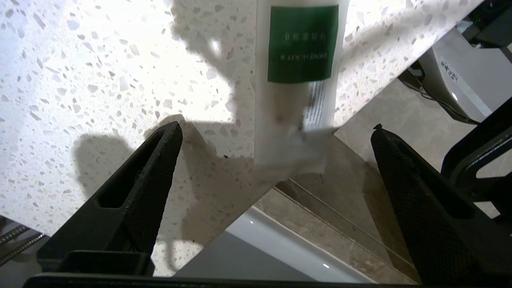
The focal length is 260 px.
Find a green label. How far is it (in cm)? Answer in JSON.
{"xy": [298, 80], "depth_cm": 10.6}
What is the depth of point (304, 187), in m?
0.58
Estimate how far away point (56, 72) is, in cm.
12.1
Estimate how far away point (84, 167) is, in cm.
15.1
